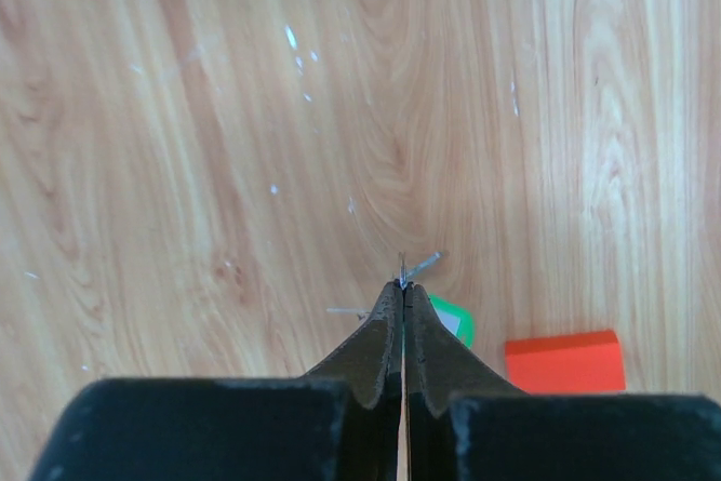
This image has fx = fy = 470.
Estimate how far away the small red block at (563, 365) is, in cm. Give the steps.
Actual span ≈ 5.1 cm
Endpoints: (507, 372), (622, 359)
Span in the image = √((622 - 507)² + (372 - 359)²) = 116 px
Distance = focal length × actual span / span in the image = 470 × 5.1 / 116 = 20.7 cm
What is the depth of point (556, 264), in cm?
21.1
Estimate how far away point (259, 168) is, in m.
0.228
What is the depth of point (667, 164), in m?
0.190
